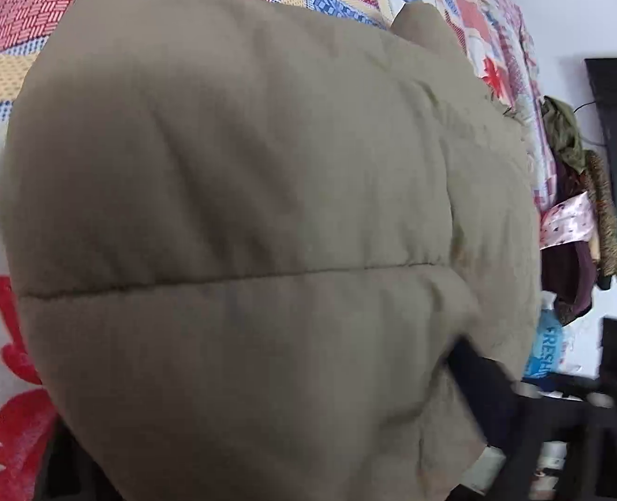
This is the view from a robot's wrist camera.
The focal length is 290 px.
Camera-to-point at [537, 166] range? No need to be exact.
633 mm
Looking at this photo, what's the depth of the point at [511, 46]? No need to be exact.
585 mm
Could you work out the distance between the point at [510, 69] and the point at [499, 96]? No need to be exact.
391 mm
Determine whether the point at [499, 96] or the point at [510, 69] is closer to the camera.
the point at [499, 96]
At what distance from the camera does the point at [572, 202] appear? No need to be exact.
579 mm
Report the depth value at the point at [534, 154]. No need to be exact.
633 mm
